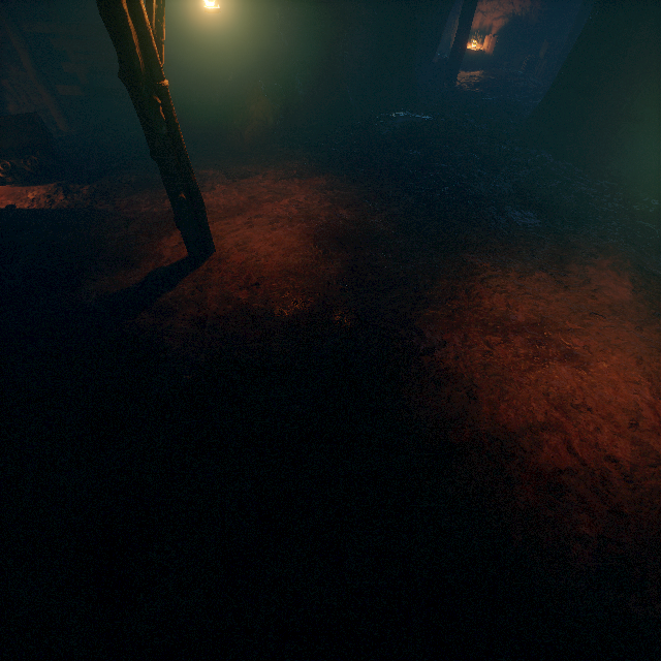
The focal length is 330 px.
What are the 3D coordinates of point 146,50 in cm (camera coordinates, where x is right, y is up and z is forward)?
(-239, 364, 429)

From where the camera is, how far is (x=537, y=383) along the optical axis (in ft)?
17.1

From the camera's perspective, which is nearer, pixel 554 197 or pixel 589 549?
pixel 589 549

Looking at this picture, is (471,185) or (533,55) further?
(533,55)

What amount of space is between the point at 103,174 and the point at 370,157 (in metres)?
7.30

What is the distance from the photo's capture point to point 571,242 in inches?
298

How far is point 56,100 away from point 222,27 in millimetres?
5213

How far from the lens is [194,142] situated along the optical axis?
33.1 feet

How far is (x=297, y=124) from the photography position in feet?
35.2

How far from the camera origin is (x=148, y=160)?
908cm

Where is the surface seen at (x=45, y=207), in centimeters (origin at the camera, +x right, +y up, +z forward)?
(-665, 288, 772)

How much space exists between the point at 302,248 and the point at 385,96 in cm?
934

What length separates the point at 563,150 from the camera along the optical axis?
1017cm

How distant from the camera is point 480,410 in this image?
4914 mm

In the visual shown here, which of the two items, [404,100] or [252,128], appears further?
[404,100]

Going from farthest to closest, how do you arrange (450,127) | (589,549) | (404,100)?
1. (404,100)
2. (450,127)
3. (589,549)

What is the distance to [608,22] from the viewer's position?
8406 millimetres

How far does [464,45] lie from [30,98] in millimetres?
15956

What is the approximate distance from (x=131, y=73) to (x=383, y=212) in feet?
17.7

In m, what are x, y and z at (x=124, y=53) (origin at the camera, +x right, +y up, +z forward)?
(-2.57, 3.46, 4.12)

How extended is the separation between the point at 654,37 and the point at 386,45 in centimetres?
737

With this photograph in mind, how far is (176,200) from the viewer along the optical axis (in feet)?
18.6

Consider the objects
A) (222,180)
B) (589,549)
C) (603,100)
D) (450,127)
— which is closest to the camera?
(589,549)
